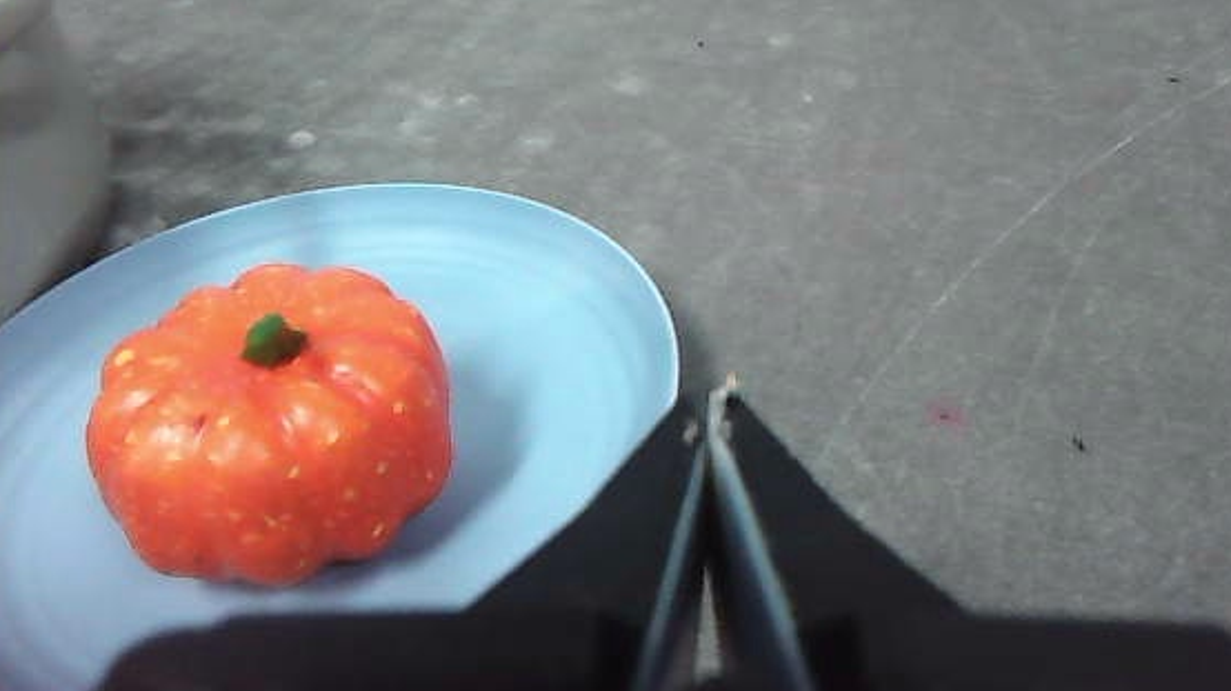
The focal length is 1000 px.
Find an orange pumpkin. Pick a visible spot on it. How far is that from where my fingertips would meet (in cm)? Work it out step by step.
Where the fingertips would meet: at (708, 419), depth ~ 13.4 cm
Orange pumpkin: at (269, 427), depth ~ 22.0 cm
Ahead = object depth - fingertip depth = 22.0 - 13.4 = 8.6 cm
Right of the fingertips ~ -9.6 cm
Down from the fingertips ~ 1.8 cm
Straight-line distance = sqrt(ahead**2 + right**2 + down**2) = sqrt(8.6**2 + (-9.6)**2 + 1.8**2) = 13.0 cm
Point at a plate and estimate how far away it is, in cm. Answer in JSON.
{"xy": [549, 318], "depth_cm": 32.6}
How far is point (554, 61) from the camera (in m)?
0.50
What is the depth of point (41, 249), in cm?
30.2
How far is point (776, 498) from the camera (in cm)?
9.8
